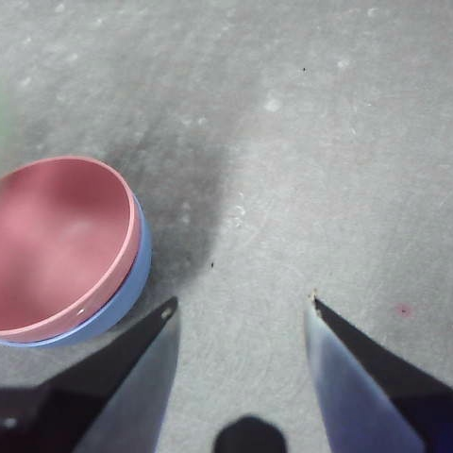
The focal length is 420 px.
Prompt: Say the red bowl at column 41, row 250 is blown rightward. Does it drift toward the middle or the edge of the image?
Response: The middle.

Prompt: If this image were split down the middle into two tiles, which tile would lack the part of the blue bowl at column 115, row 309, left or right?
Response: Right.

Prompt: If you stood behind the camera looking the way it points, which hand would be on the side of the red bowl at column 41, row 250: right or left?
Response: Left.

